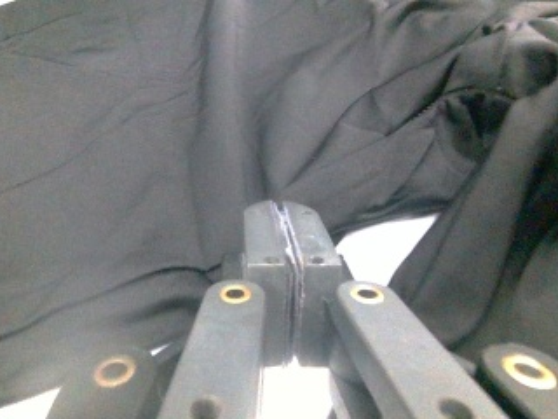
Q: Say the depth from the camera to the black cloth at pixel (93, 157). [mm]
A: Around 164 mm
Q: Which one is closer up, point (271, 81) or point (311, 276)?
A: Point (311, 276)
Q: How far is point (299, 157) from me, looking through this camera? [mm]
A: Around 155 mm
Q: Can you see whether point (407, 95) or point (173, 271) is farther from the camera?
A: Point (407, 95)
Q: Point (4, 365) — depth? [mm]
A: Around 109 mm
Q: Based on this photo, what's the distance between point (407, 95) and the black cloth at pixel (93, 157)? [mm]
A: Around 142 mm
